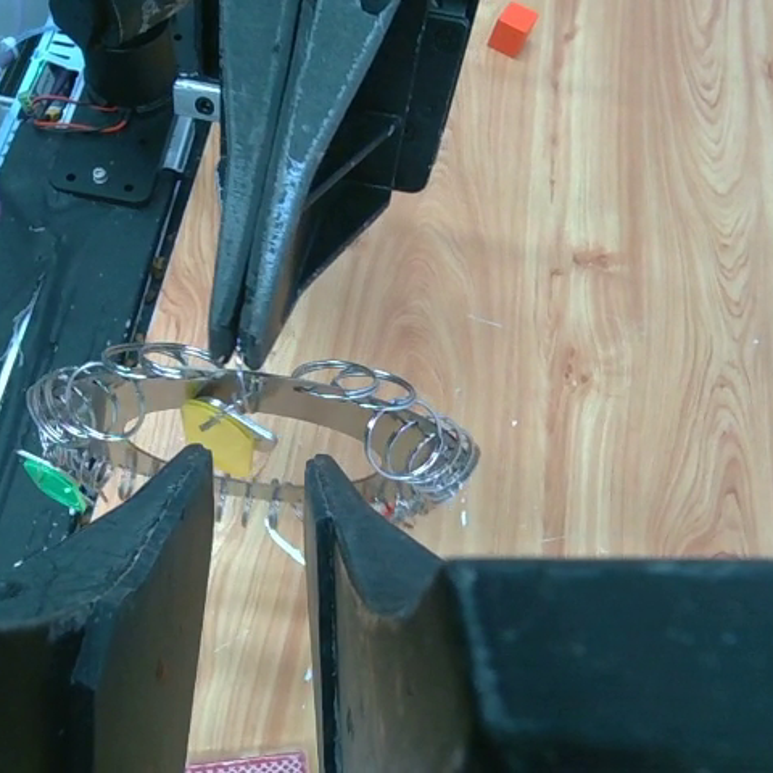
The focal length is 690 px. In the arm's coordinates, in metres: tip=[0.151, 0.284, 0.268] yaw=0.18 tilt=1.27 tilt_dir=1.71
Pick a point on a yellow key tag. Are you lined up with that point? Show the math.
Yellow key tag: at (203, 422)
Going straight down, the gripper lands at: (231, 590)
Gap right in the image: about -0.012 m
Gap up in the image: about 0.018 m
Image right, in the arm's axes = (cos(yaw), sin(yaw)) = (cos(0.18), sin(0.18)) = (0.984, 0.179)
Image up, in the arm's axes = (-sin(yaw), cos(yaw)) = (-0.179, 0.984)
Move = gap right * image right + gap up * image up = -0.012 * (0.984, 0.179) + 0.018 * (-0.179, 0.984) = (-0.015, 0.016) m
Goal = tip + move = (0.151, 0.284) + (-0.015, 0.016) = (0.136, 0.300) m
Distance to move = sqrt((-0.015)^2 + 0.016^2) = 0.022 m
Lined up (within 0.02 m)? 0.022 >= 0.02, so no
